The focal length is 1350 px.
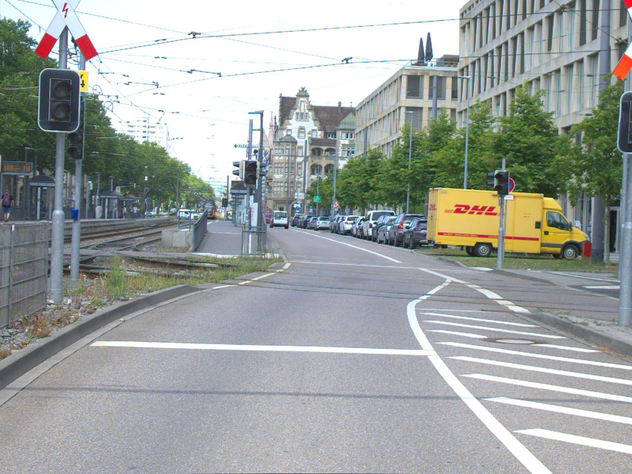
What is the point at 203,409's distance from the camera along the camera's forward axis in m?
10.0

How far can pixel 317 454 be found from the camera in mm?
8305

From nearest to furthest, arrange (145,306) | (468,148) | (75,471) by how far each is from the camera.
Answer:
(75,471)
(145,306)
(468,148)

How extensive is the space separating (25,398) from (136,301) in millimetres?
8015

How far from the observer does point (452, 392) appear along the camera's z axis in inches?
442

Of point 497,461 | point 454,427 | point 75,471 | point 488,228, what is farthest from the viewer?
point 488,228

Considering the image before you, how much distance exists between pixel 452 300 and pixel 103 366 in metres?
12.2

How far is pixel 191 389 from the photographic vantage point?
11060 mm

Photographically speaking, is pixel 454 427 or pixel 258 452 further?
pixel 454 427

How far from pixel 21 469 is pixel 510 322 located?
12.1 m

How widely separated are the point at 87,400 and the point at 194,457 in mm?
2320

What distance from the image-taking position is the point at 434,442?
883 cm

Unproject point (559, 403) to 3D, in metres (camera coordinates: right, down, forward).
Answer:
(1.95, 1.32, 10.85)

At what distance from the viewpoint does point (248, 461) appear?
26.3 ft

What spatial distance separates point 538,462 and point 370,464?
1.07 meters

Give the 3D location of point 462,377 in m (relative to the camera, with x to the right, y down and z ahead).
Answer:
(1.33, 1.26, 12.29)

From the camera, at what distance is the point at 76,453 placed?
815 cm

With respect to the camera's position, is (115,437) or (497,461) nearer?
(497,461)

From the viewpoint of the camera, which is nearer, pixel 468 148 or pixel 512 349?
pixel 512 349

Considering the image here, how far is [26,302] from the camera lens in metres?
14.1

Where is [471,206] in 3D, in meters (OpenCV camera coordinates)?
(6.43, -1.25, 56.31)

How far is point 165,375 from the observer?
38.8 feet

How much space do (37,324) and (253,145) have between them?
32144mm
